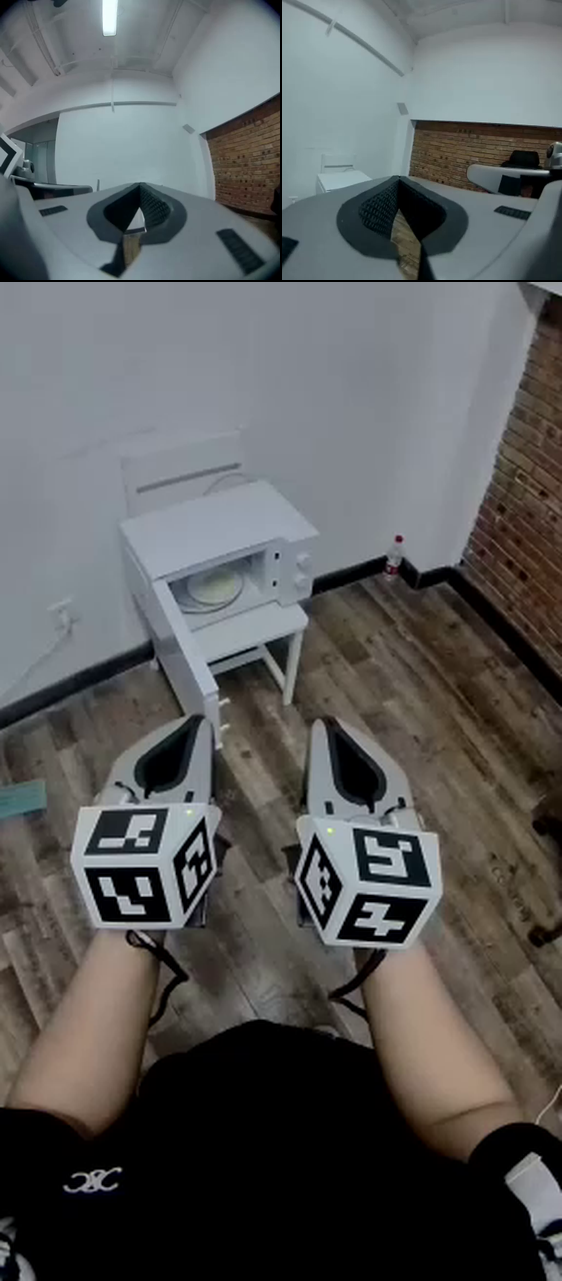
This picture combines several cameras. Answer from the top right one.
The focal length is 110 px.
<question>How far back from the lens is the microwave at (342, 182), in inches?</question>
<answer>27.4 in</answer>
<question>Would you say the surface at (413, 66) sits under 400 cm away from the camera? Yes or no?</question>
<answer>yes</answer>
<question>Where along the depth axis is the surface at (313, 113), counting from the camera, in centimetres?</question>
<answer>58.3 cm</answer>
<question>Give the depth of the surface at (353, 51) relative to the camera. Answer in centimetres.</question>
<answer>73.8 cm</answer>
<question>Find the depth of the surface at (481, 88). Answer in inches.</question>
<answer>48.7 in</answer>
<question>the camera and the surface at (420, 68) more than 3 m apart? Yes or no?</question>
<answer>no</answer>
